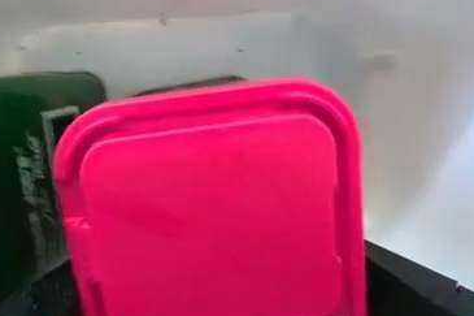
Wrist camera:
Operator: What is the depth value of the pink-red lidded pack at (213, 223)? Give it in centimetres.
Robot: 6.6cm
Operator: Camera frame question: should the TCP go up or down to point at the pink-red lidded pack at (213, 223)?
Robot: up
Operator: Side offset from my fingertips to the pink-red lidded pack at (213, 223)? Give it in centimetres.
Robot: left by 0.6cm
